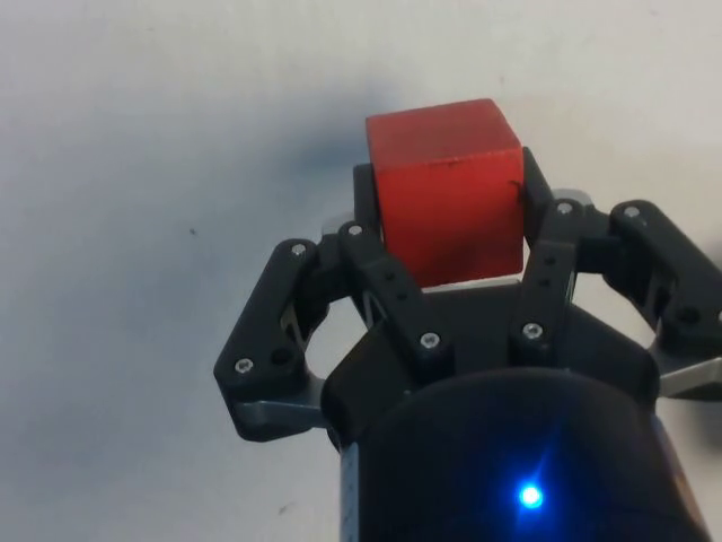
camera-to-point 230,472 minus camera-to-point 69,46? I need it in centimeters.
15.5

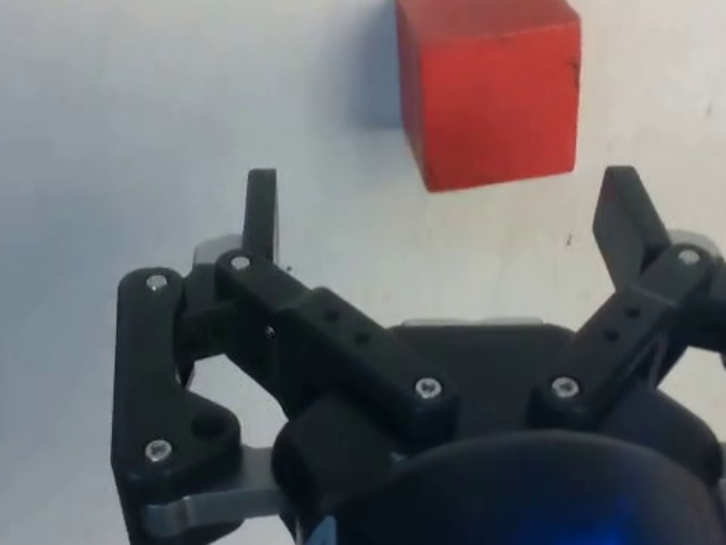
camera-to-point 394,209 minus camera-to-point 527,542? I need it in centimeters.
24.8

